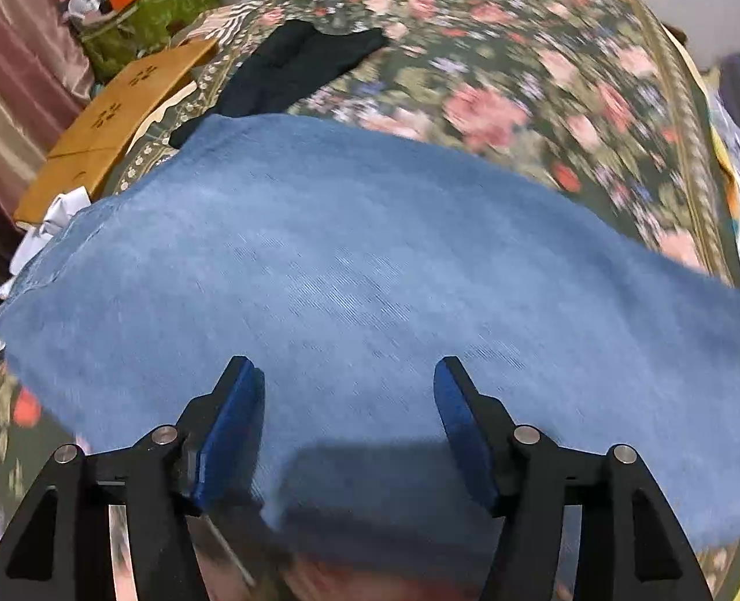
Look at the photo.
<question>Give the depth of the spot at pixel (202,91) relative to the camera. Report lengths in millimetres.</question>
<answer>409 millimetres</answer>
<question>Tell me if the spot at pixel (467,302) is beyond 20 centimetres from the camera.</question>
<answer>no</answer>
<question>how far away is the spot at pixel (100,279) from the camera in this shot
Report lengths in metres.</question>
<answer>0.153 metres</answer>
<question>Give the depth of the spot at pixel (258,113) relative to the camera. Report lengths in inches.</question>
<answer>14.5 inches</answer>
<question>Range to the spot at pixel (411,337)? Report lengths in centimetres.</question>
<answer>12.8 centimetres</answer>
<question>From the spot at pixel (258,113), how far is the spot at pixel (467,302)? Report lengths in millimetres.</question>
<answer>361 millimetres</answer>
